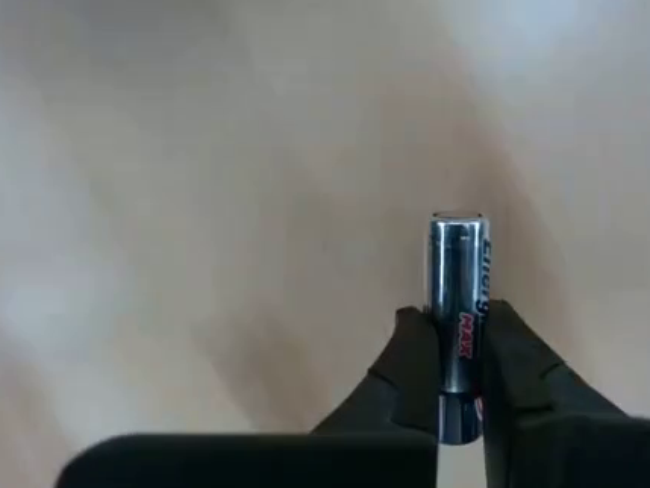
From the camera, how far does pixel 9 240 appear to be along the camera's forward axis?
5.46 inches

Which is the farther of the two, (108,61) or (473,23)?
(108,61)

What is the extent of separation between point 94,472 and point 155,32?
10.5cm

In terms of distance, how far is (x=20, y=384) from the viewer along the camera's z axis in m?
0.15

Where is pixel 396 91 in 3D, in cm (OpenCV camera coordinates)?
(1.6, -3.3, 10.7)

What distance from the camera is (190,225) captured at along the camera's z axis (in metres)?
0.12

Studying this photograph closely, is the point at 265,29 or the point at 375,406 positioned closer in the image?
the point at 375,406

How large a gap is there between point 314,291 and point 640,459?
92 mm

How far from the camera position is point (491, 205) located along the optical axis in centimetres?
10.7

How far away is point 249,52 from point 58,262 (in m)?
0.07

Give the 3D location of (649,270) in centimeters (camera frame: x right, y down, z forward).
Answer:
(7.2, 0.6, 10.1)

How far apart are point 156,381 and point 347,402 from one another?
0.283ft

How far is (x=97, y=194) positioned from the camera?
0.425 ft

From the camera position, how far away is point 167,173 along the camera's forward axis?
0.12 m

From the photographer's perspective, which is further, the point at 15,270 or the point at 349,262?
the point at 15,270

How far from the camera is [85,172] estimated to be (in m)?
0.13

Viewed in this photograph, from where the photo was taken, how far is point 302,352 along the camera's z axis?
12.5 centimetres

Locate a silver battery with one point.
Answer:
(458, 291)
